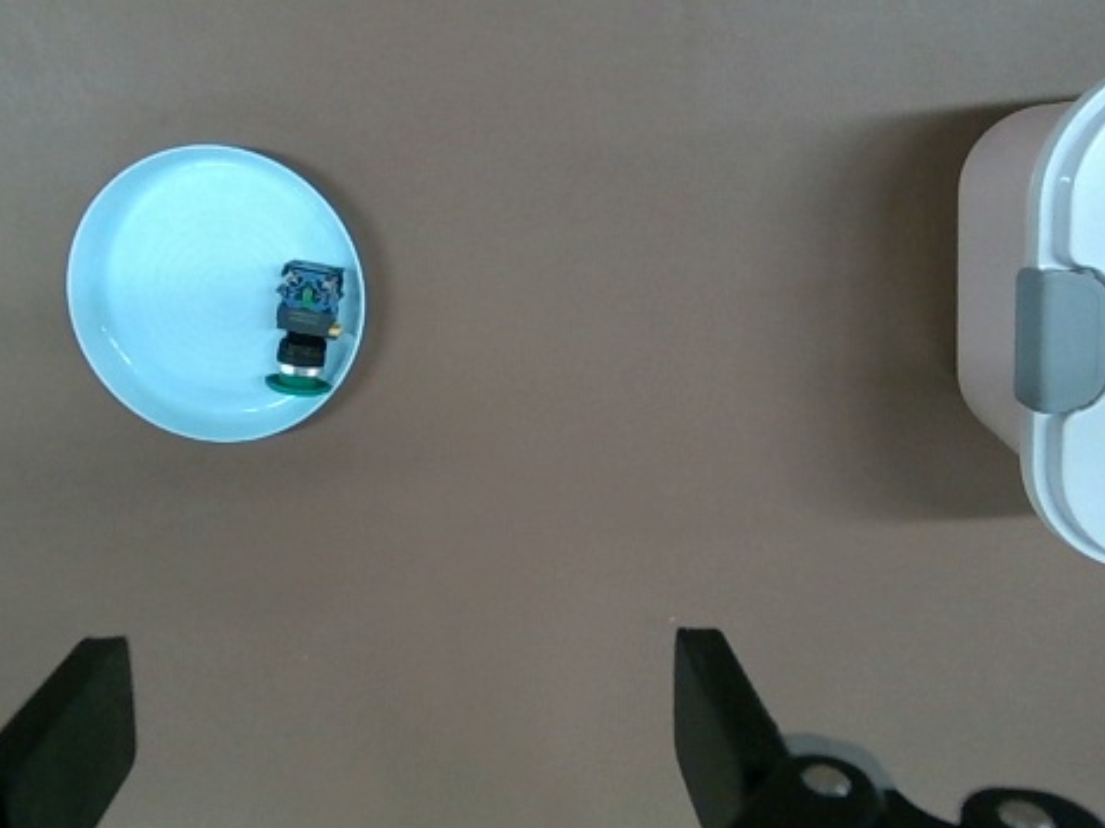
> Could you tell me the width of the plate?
That'd be about 186 mm.
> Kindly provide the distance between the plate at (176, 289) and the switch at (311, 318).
My estimate is 96 mm.
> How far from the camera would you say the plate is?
It's 572 mm away.
